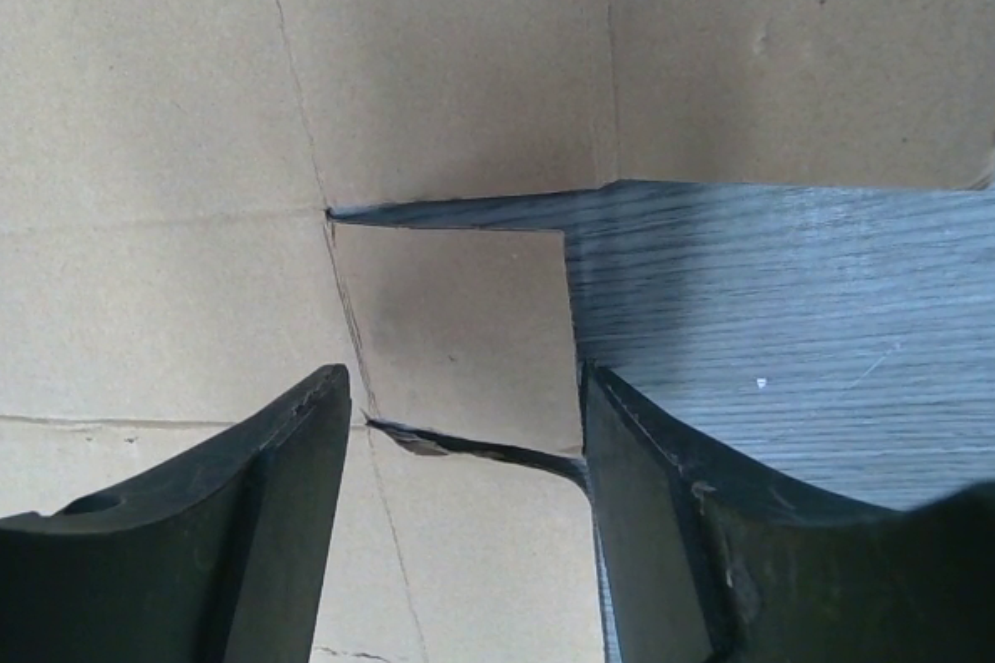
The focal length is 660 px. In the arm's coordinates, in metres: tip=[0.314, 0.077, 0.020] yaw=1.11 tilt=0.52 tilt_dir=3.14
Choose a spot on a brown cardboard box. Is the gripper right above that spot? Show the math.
Brown cardboard box: pixel (181, 72)
Going straight down, the gripper lands at: (465, 362)
Offset right in the image ≈ -0.061 m
Offset up in the image ≈ 0.065 m
Image right, in the arm's axes = (cos(yaw), sin(yaw)) = (cos(1.11), sin(1.11)) = (0.445, 0.896)
Image up, in the arm's axes = (-sin(yaw), cos(yaw)) = (-0.896, 0.445)
Move = offset right × image right + offset up × image up = -0.061 × (0.445, 0.896) + 0.065 × (-0.896, 0.445) = (-0.085, -0.026) m
Goal = tip + move = (0.314, 0.077) + (-0.085, -0.026) = (0.229, 0.051) m
Distance to move = √((-0.085)² + (-0.026)²) = 0.089 m
Lined up (within 0.02 m)? 0.089 ≥ 0.02, so no
